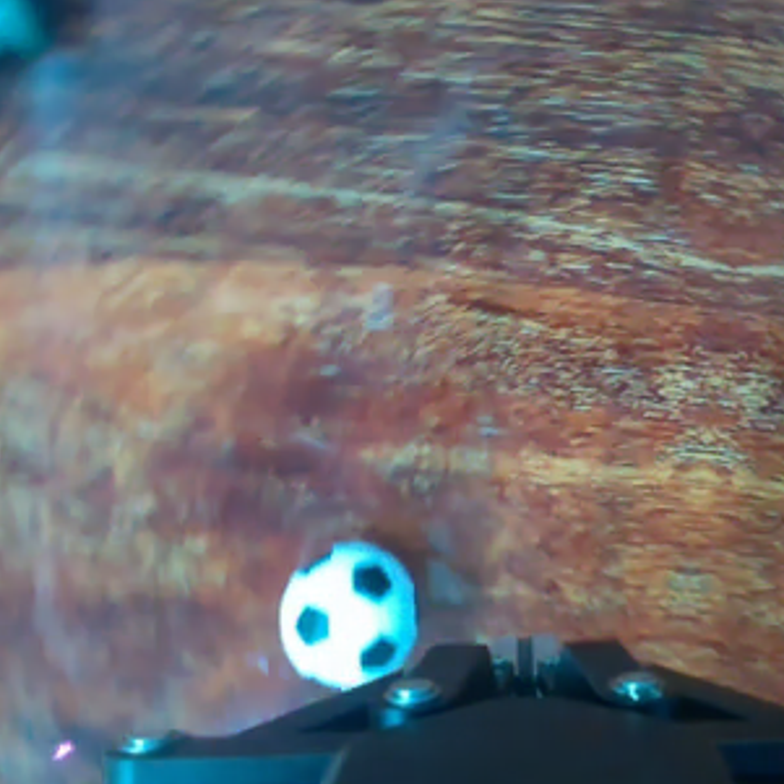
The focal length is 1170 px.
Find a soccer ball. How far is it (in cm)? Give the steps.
Pixel: (350, 595)
Edges: (282, 616), (415, 616)
Apparent size = 415 - 282 = 133 px
Physical size ~ 3.3 cm
Distance from the camera = focal length * physical size / apparent size = 1170 * 3.3 / 133 = 29.0 cm
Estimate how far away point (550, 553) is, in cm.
32.3
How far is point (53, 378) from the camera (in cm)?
30.4
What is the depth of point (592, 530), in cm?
32.3
